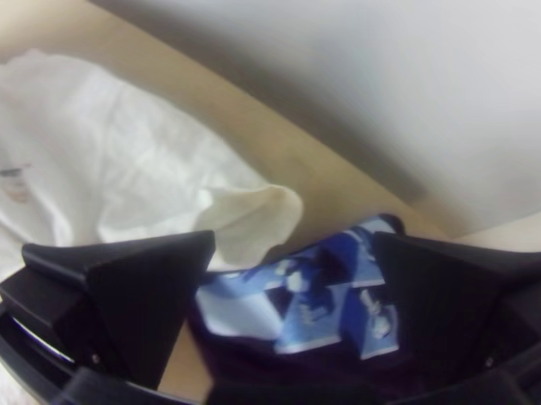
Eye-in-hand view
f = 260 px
Operator: Which is nearest the camera out of the surface at (273,138) and the surface at (273,325)?
Robot: the surface at (273,325)
Operator: Measure how far the surface at (185,173) and the surface at (273,138) are from each other.
Robot: about 101mm
Operator: Tell me: the surface at (293,374) or the surface at (159,131), which is nearer the camera?
Robot: the surface at (293,374)
Operator: The surface at (119,167) is less than 140mm from camera, true? Reply YES or NO.
Robot: NO
Operator: Camera distance of the surface at (219,329)?
Robot: about 158mm
Operator: From the camera's point of view, is the surface at (185,173) more than 300mm away? Reply YES or NO.
Robot: NO
Operator: How far does the surface at (273,325) sit from the surface at (219,329)?
Robot: about 36mm
